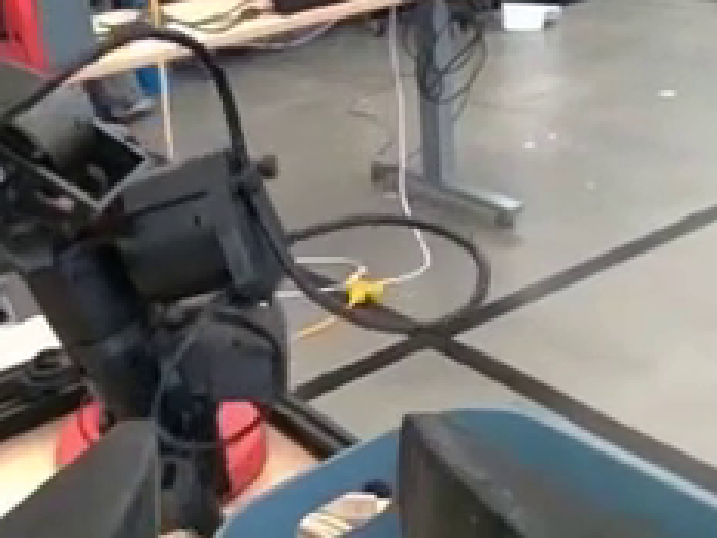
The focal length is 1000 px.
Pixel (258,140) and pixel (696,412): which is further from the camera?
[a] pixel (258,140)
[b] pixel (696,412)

[a]

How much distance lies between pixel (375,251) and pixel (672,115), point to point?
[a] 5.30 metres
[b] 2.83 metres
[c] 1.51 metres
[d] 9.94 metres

[c]

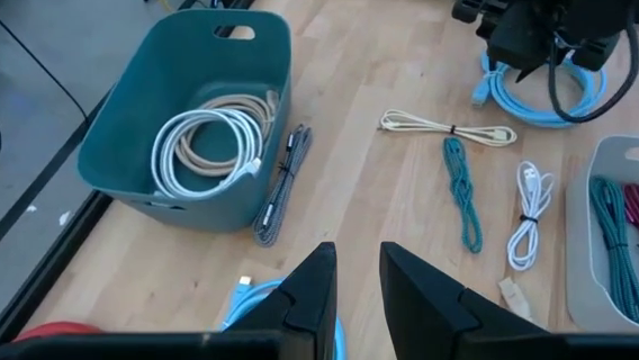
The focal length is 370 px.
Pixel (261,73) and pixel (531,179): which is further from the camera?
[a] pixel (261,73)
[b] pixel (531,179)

[a]

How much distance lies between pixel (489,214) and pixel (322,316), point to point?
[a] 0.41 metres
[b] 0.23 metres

[a]

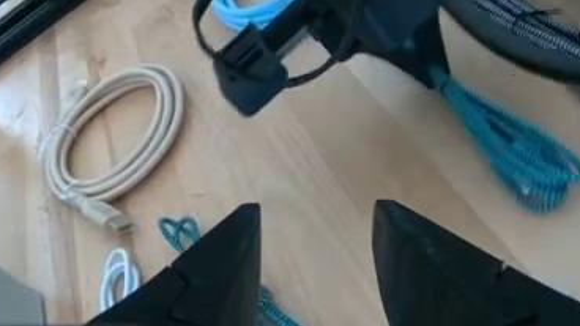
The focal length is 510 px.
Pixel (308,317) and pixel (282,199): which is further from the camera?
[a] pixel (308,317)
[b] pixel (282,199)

[b]

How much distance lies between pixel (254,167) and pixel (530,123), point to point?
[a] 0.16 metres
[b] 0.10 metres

[a]

